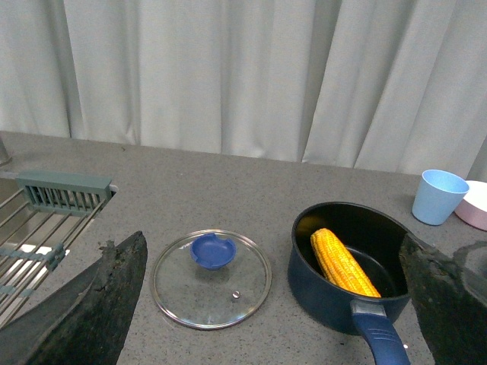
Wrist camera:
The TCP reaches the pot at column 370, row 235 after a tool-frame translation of 182mm right, 222mm down and 278mm forward.
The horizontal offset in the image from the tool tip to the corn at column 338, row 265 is 111mm right.
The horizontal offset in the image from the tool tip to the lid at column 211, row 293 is 52mm left.
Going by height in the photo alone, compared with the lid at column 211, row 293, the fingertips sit higher.
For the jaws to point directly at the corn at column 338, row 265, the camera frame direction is down.
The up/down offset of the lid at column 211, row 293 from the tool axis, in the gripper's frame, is 258mm down.
